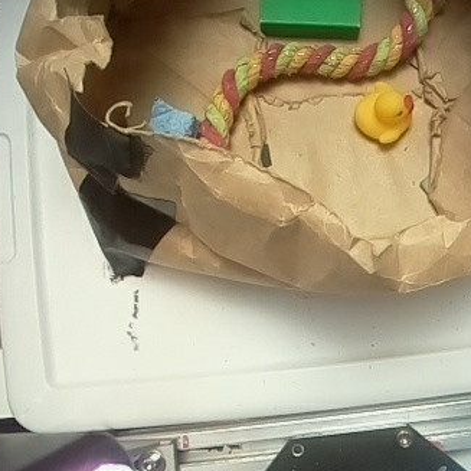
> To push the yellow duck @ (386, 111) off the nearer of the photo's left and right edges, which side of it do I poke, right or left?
left
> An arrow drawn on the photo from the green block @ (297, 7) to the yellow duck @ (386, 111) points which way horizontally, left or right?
right
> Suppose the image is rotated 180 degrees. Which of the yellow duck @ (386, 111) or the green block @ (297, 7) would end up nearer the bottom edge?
the green block
